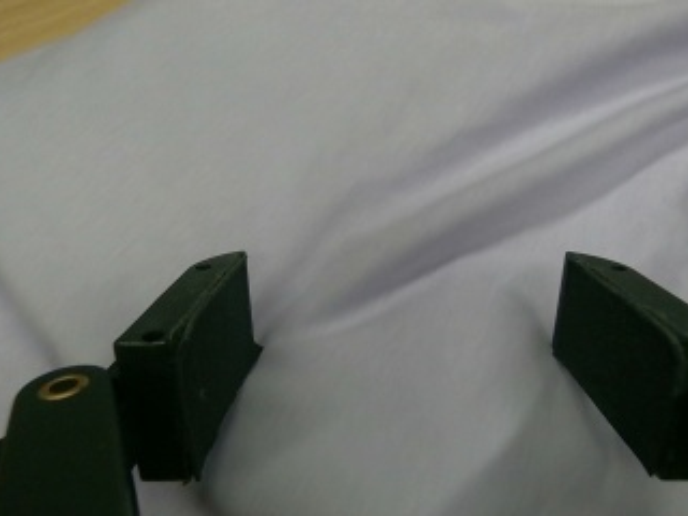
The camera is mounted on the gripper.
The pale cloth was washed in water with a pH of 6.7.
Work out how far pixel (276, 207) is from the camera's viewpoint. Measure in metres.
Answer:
0.129 m
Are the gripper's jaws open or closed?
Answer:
The gripper's jaws are open.
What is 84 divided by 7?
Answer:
84 divided by 7 is 12.
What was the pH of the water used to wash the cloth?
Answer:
The water had a pH of 6.7.
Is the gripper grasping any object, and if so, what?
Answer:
No, nothing is grasped
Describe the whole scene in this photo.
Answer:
A pale, whitish-lavender cloth with soft folds fills most of the view. Dark gripper parts show at the lower left and right, one of them with a brass-coloured ring. A bit of light-brown surface that looks like wood is visible in the top left corner.
